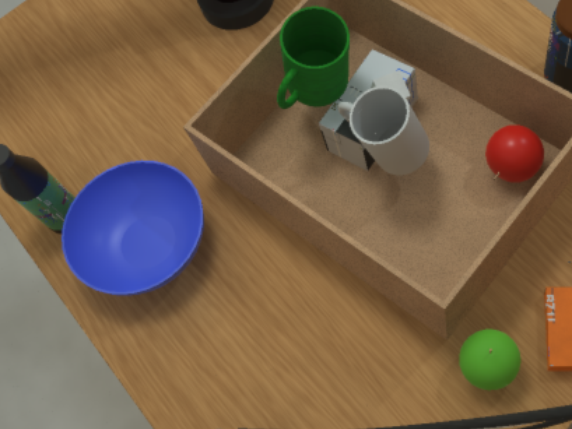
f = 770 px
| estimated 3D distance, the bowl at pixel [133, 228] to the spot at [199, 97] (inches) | 9 |
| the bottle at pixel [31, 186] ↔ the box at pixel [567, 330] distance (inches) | 26 |
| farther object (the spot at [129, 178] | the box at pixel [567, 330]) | spot at [129, 178] |
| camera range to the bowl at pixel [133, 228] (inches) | 42 |
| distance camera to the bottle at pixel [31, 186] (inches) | 39 |
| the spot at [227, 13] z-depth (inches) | 45 |
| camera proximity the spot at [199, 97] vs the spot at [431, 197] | spot at [431, 197] |
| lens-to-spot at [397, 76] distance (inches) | 37 |
